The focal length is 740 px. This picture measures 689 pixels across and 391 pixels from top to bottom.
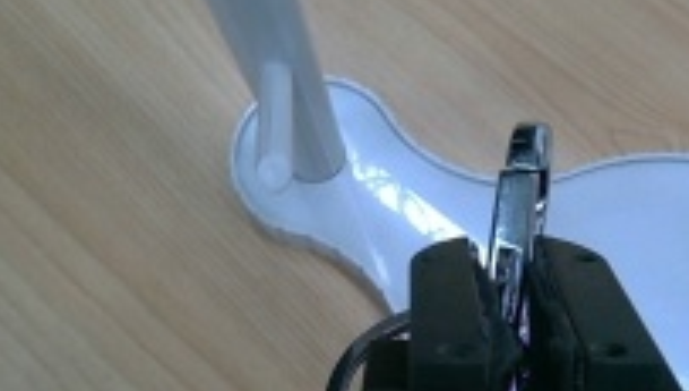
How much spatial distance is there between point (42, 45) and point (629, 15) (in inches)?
8.74

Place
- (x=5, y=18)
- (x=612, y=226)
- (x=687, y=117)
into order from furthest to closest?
(x=5, y=18), (x=687, y=117), (x=612, y=226)

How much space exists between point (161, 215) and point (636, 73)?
17.8 centimetres

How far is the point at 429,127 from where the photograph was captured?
267 mm

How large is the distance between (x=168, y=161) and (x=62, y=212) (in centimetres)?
4.0

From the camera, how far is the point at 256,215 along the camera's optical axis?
24.8 centimetres

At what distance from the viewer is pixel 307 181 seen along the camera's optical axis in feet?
0.826

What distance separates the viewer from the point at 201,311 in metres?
0.255

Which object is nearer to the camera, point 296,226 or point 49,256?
point 296,226

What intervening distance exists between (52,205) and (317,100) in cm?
11.9

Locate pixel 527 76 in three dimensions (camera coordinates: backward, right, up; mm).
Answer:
(-269, 68, 44)

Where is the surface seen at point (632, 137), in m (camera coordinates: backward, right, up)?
(-0.255, 0.103, 0.021)

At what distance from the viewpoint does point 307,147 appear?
0.232 meters

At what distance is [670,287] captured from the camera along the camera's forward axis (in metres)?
0.224

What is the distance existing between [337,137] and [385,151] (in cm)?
2.2

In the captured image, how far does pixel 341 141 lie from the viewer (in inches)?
9.55

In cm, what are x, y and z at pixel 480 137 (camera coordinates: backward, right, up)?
(-26.3, 4.9, 2.1)

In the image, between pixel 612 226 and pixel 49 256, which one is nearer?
pixel 612 226

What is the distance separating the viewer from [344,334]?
24.5cm

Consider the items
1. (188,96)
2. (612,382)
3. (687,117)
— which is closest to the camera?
(612,382)

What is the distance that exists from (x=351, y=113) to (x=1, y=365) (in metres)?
0.144

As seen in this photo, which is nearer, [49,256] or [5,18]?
[49,256]

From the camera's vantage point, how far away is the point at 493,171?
0.258m
